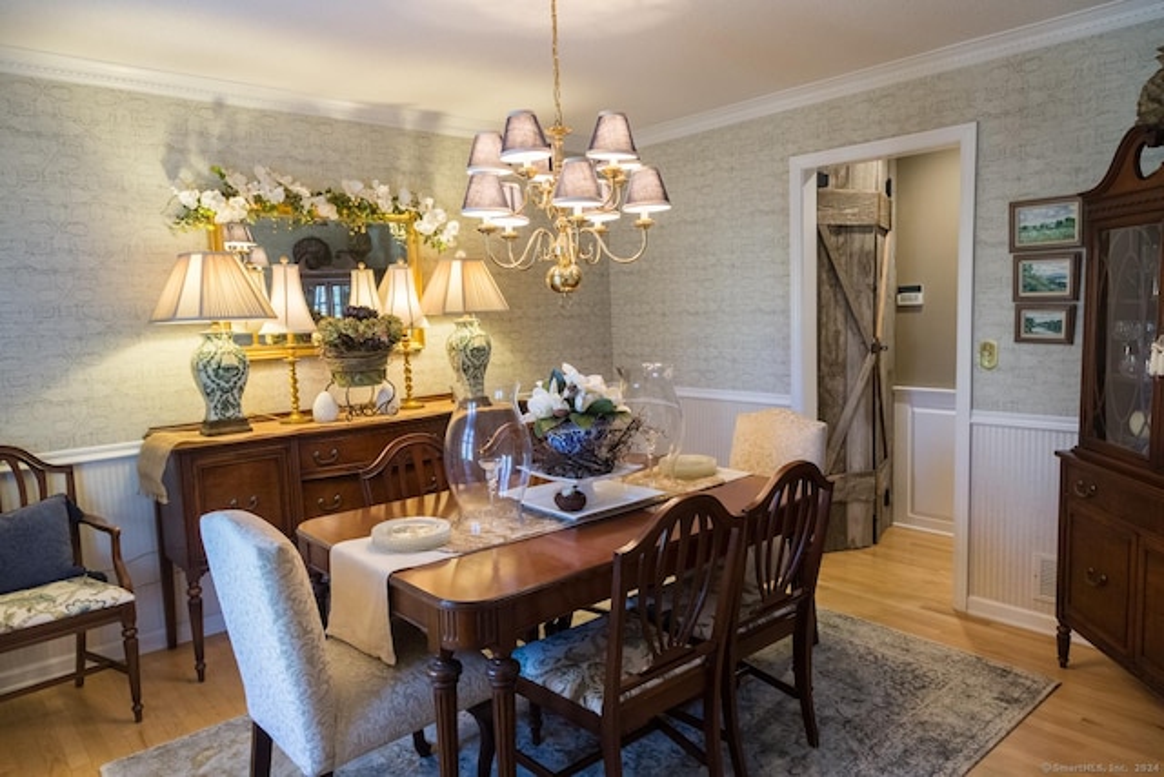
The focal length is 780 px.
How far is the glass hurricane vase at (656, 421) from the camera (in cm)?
258.4
